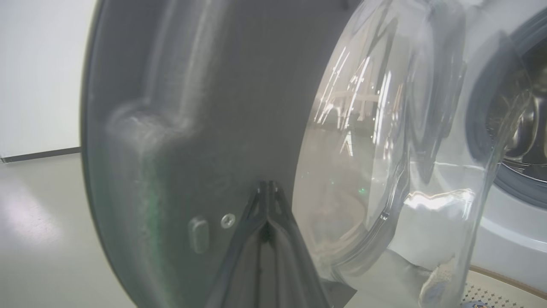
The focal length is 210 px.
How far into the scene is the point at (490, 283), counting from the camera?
~390 millimetres
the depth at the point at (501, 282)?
~380 millimetres
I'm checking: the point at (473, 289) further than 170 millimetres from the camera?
Yes
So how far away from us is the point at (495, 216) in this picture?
~372 millimetres
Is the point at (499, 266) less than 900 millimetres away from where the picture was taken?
Yes
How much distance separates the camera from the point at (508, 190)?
~348 millimetres
